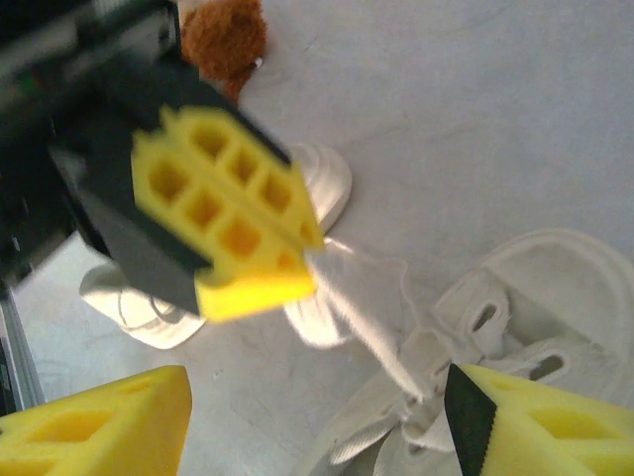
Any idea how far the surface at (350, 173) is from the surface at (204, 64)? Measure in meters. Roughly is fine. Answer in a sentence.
Measured point to point, the surface at (350, 173) and the surface at (204, 64) are 0.30 m apart.
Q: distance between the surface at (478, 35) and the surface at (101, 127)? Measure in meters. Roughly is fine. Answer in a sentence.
The surface at (478, 35) and the surface at (101, 127) sit about 0.37 m from each other.
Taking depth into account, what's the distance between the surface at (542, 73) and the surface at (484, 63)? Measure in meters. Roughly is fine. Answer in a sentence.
The Euclidean distance from the surface at (542, 73) to the surface at (484, 63) measures 0.05 m.
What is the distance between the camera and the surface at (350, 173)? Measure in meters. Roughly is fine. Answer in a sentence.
The camera's distance to the surface at (350, 173) comes out to 0.34 m.
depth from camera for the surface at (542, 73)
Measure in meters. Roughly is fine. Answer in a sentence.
The estimated depth of the surface at (542, 73) from the camera is 0.31 m.
